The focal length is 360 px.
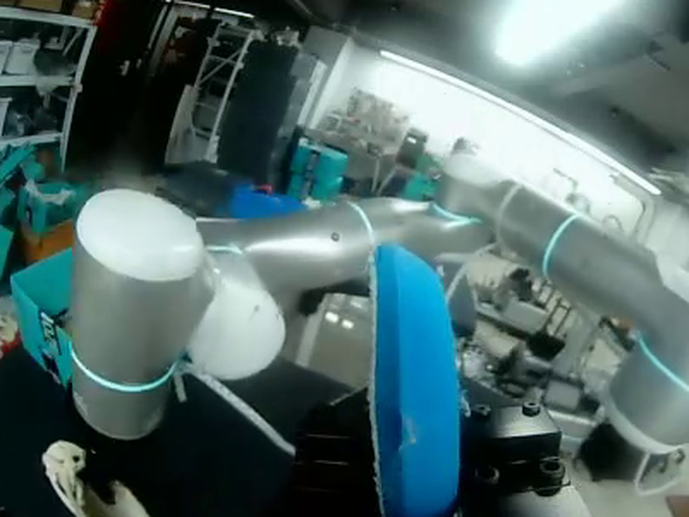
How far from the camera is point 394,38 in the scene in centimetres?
501.4

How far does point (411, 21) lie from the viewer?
4.822 metres

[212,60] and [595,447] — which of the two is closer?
[595,447]

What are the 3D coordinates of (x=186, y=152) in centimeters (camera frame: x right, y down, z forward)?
(-225.1, -140.3, 454.8)

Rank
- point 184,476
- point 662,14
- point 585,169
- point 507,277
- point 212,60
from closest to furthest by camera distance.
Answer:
point 184,476, point 662,14, point 507,277, point 212,60, point 585,169

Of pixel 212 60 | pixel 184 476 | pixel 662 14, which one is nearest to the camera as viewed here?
pixel 184 476

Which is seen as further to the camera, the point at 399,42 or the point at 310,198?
the point at 399,42

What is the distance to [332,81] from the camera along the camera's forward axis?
543.6cm

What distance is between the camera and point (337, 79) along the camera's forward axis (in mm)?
5480

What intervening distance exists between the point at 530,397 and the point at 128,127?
581.0cm

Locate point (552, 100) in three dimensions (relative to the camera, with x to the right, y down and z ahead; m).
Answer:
(3.124, -2.492, 4.573)

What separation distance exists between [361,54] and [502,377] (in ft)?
17.232

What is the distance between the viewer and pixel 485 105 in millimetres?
4968

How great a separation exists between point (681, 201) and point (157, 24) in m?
8.828

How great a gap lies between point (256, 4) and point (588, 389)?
6.361m

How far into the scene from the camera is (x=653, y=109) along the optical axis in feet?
10.231

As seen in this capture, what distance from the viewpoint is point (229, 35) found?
4089 mm

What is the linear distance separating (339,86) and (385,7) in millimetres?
1552

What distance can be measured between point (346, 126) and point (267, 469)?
558.7 centimetres

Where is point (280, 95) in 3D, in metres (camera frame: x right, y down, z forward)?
(-0.358, -0.819, 1.716)

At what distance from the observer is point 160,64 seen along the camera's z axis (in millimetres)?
4346

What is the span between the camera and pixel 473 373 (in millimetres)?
2209

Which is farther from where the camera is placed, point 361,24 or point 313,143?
point 361,24
